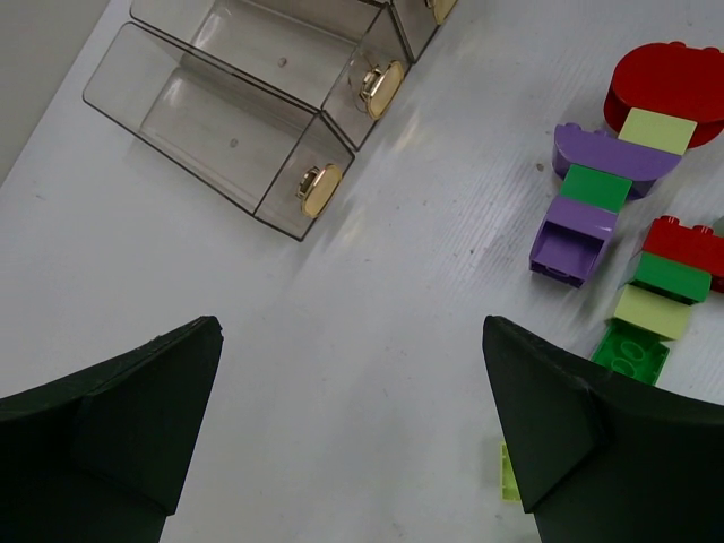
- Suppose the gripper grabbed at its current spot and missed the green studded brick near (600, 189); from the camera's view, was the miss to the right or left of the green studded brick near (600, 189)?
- Left
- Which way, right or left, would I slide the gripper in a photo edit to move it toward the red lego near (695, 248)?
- Right
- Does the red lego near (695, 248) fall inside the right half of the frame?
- Yes
